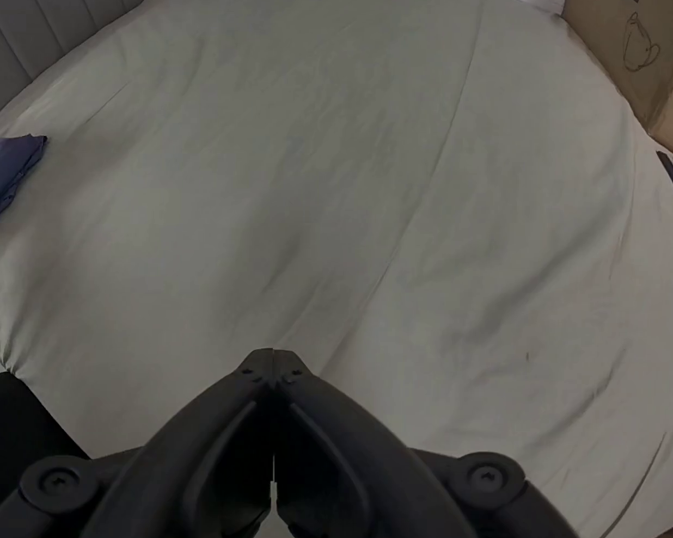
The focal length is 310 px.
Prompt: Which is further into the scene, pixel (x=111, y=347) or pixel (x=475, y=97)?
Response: pixel (x=475, y=97)

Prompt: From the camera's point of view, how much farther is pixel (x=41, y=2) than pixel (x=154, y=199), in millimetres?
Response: 86

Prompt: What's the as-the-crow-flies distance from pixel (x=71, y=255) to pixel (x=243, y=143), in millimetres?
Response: 216

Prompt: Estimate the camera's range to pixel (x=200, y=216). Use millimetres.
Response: 249

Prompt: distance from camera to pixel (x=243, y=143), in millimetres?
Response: 288

